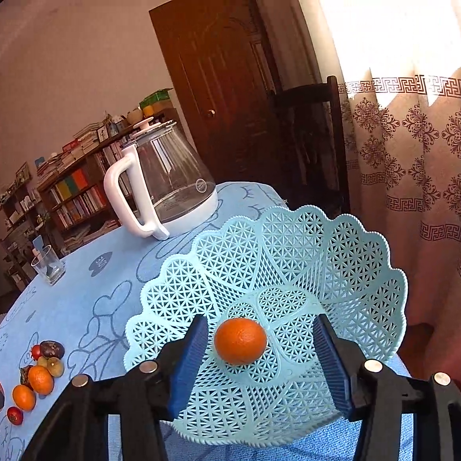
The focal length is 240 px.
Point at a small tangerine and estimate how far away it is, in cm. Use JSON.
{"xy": [240, 341], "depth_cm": 16.2}
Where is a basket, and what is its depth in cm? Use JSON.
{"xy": [222, 276], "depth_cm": 25.3}
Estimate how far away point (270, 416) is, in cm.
12.6
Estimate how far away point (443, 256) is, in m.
0.560
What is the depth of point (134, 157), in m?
0.317
